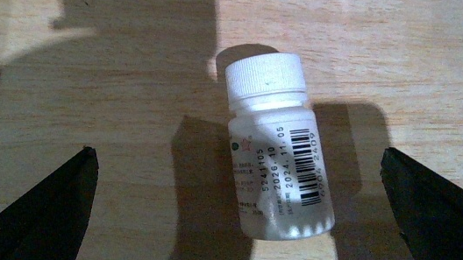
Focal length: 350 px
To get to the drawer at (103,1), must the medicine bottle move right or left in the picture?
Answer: left
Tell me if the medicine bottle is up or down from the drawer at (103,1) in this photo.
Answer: down
